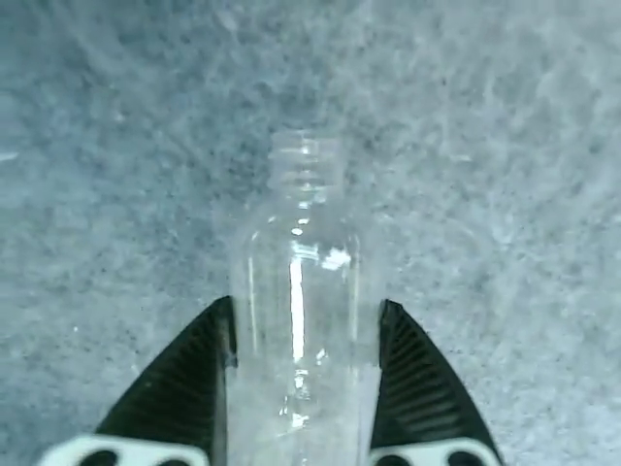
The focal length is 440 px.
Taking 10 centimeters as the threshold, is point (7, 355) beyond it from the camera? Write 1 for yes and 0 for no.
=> 1
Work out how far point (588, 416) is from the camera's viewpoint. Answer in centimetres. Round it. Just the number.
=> 16
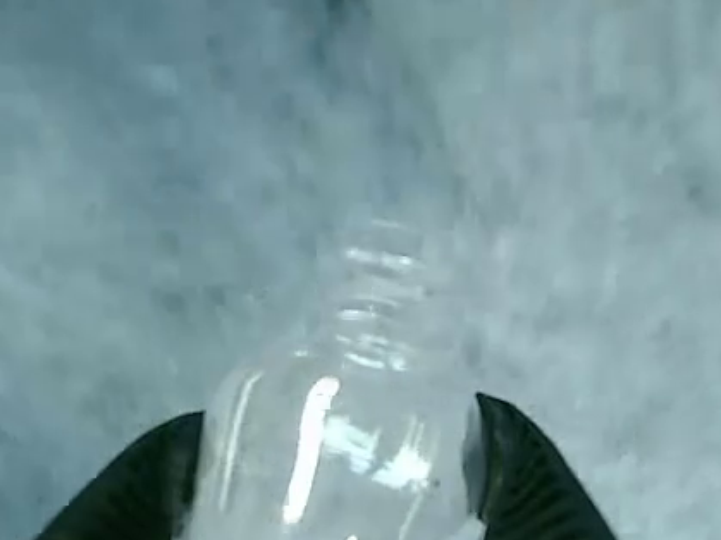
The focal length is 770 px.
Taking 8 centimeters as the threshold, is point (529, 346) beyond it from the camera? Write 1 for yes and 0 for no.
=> 1
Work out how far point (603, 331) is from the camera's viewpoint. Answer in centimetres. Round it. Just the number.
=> 16
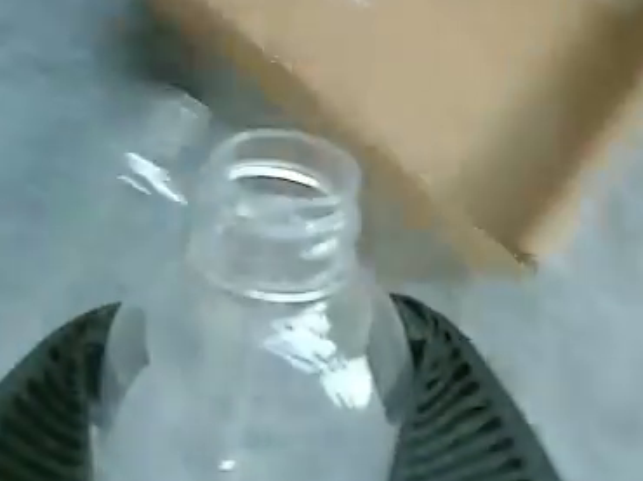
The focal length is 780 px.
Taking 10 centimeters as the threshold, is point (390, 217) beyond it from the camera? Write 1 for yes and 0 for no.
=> 1
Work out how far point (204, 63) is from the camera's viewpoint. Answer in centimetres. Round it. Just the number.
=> 26
